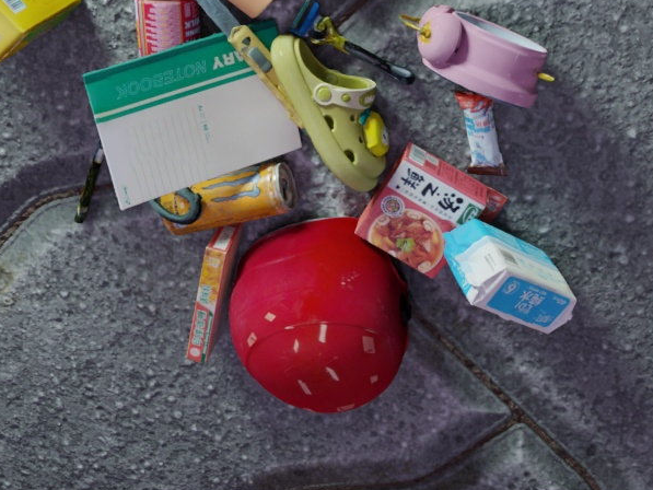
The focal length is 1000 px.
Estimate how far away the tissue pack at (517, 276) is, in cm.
105.9
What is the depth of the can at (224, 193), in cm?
112.4
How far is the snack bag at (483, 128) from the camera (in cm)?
106.0
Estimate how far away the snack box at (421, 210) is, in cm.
109.6
